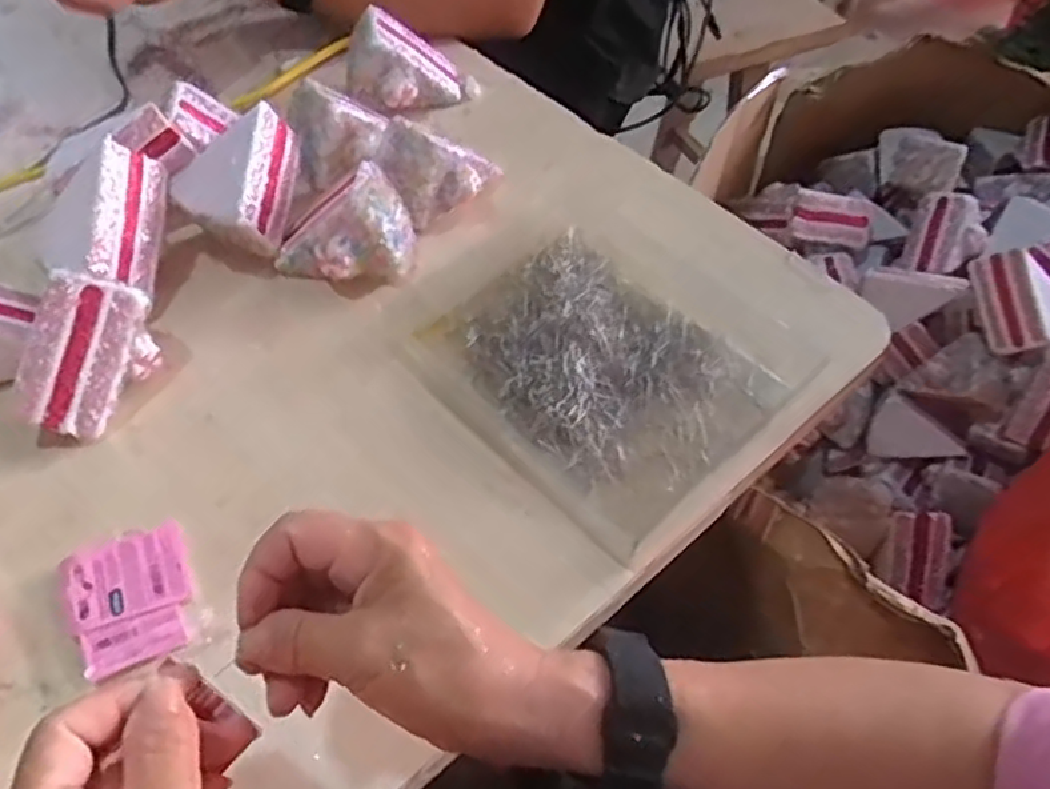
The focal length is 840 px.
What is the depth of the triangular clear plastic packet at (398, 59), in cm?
66.2
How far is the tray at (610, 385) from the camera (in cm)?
51.1
